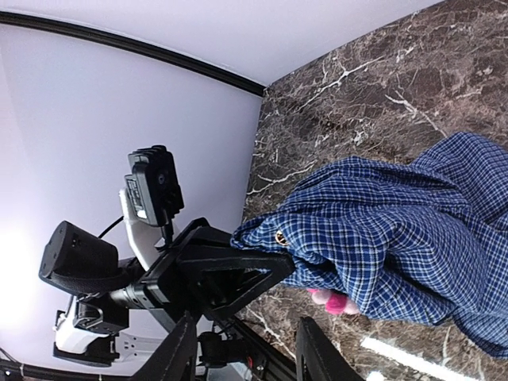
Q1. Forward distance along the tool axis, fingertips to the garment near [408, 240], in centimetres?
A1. Estimated 4.3 cm.

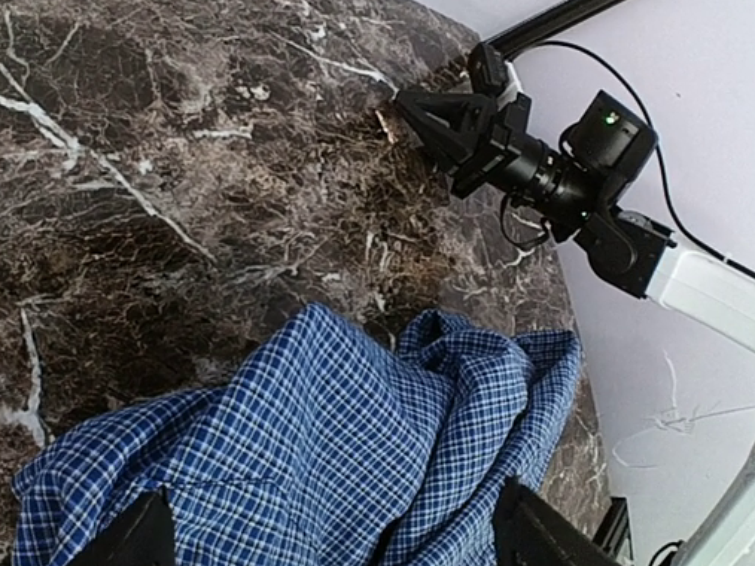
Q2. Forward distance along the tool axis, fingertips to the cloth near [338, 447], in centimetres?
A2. Estimated 10.4 cm.

